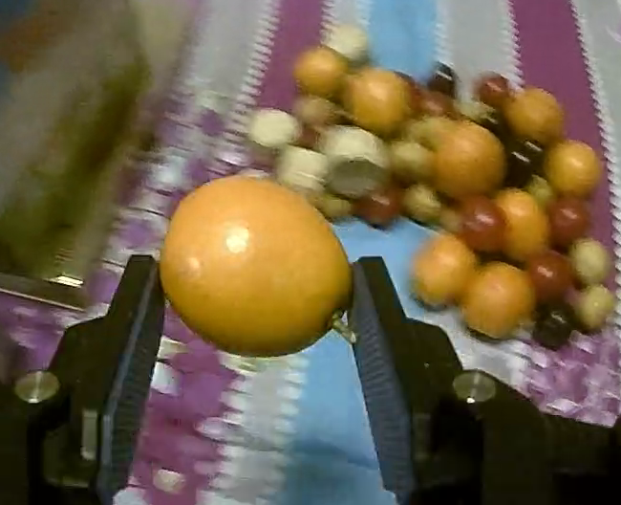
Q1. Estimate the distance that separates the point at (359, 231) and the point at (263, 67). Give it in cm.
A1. Roughly 15.0 centimetres.

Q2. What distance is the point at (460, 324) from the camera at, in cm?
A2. Roughly 31.3 centimetres.

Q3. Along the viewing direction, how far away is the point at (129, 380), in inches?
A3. Roughly 3.5 inches.

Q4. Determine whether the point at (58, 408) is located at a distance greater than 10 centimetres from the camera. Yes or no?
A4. No.

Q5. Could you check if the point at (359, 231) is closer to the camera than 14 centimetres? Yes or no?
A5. No.

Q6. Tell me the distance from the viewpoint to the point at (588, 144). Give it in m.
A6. Roughly 0.365 metres.

